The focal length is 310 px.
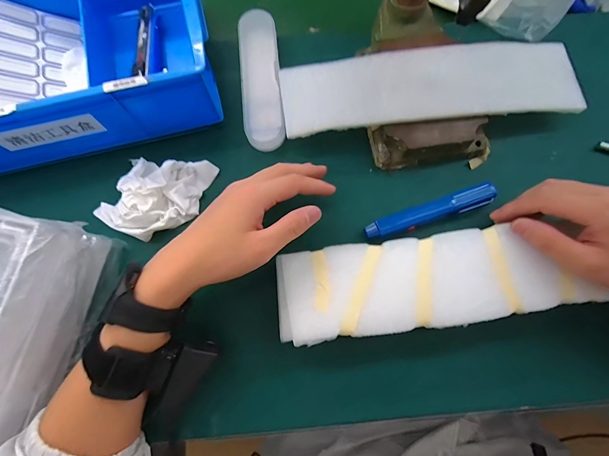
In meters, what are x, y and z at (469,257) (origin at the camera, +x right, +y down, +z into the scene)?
(0.154, 0.027, 0.290)

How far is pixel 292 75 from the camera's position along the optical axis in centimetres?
34.3

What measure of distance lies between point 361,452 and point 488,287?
0.966ft

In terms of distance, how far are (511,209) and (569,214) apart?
0.134 feet

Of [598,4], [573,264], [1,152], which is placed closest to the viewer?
[573,264]

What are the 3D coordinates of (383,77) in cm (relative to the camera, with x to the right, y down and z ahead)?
(8.6, -16.4, 33.9)

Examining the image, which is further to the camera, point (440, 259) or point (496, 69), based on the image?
point (496, 69)

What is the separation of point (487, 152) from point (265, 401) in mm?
355

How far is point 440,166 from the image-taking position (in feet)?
1.175

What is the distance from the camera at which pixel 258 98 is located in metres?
0.362

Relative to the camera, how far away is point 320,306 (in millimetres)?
275

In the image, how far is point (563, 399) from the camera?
1.019 ft

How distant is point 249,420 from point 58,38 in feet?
1.553

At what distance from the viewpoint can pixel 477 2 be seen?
23.7 cm

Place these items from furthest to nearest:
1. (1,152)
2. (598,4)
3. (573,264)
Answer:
(598,4)
(1,152)
(573,264)

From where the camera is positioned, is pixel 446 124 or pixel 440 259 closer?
pixel 440 259

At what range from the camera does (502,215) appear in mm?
300

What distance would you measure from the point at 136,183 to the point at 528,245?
1.257 feet

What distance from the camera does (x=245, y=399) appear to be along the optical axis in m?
0.295

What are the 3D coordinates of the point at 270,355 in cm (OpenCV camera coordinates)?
(-3.4, 12.7, 31.1)

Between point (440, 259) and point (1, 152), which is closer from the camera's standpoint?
point (440, 259)

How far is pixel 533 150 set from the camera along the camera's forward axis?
354 mm

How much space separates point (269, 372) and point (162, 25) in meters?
0.424
